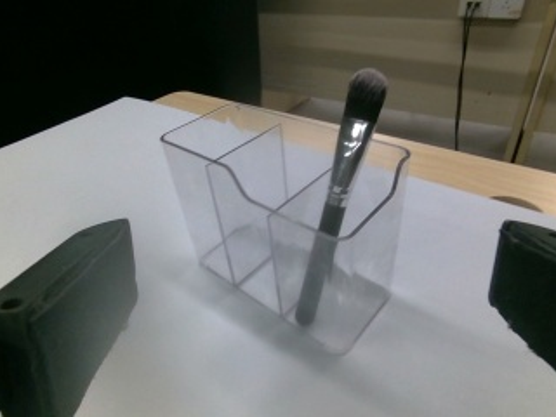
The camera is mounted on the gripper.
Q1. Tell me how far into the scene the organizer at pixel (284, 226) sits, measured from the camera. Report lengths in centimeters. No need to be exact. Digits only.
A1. 18

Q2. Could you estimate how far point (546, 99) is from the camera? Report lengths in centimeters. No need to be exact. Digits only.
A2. 117

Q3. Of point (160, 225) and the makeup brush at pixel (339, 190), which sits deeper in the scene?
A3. point (160, 225)

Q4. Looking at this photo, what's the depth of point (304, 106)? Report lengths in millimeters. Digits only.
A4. 2088

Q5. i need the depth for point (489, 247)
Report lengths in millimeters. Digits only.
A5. 260

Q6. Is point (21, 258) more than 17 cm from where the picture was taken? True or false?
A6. True

